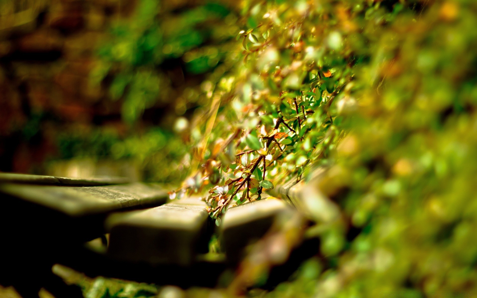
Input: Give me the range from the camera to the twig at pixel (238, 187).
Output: 33.1 cm.
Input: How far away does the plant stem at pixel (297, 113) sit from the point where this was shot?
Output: 33.2 cm.
